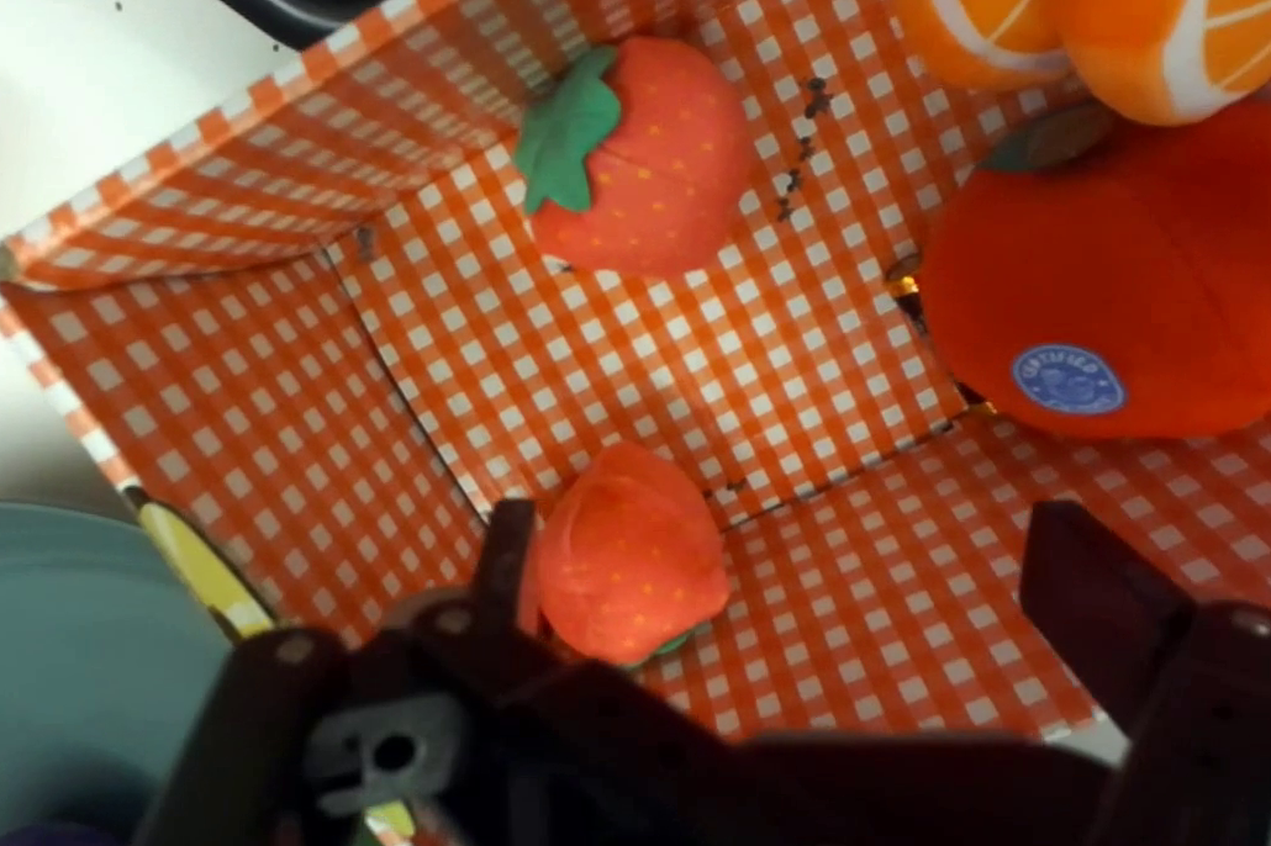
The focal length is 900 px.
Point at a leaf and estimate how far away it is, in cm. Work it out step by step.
Pixel: (1070, 138)
Endpoints: (992, 171), (1111, 111)
Span in pixels = √((1111 − 992)² + (171 − 111)²) = 133 px
Real span ≈ 2.7 cm
Distance from the camera = focal length × real span / span in pixels = 900 × 2.7 / 133 = 18.3 cm
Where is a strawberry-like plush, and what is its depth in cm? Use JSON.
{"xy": [631, 559], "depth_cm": 21.9}
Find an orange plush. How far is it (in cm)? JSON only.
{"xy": [1177, 31], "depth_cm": 15.6}
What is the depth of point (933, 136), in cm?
23.6
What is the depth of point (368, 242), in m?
0.25
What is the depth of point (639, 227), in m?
0.20
